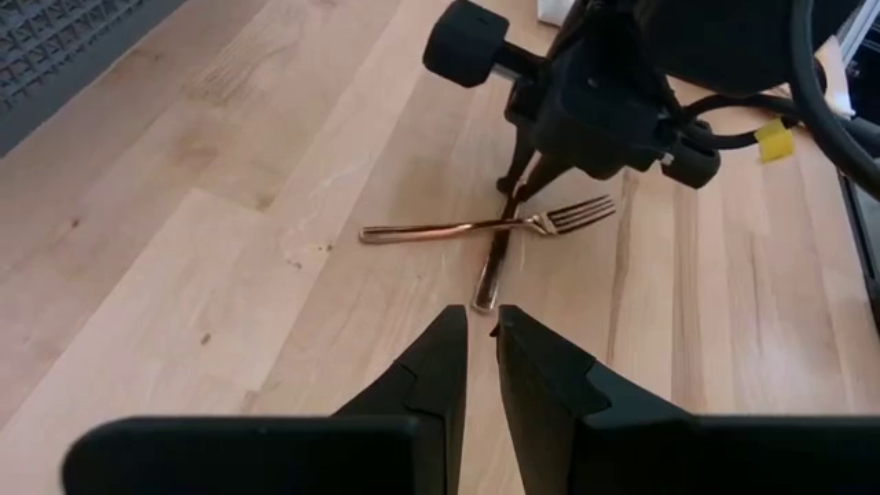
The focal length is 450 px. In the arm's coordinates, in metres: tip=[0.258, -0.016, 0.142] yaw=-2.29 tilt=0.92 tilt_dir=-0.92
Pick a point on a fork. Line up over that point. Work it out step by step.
Fork: pixel (557, 222)
Where the gripper would land: (388, 433)
Offset right in the picture ≈ 0.115 m
Offset up in the picture ≈ 0.153 m
Picture right, in the arm's axes = (cos(yaw), sin(yaw)) = (cos(-2.29), sin(-2.29)) = (-0.659, -0.752)
Picture up, in the arm's axes = (-sin(yaw), cos(yaw)) = (0.752, -0.659)
Move = offset right * picture right + offset up * picture up = 0.115 * (-0.659, -0.752) + 0.153 * (0.752, -0.659) = (0.039, -0.187) m
Goal = tip + move = (0.258, -0.016) + (0.039, -0.187) = (0.297, -0.203) m
Length of the move = sqrt(0.039^2 + (-0.187)^2) = 0.191 m
Lined up before the move (within 0.02 m)? 0.191 >= 0.02, so no
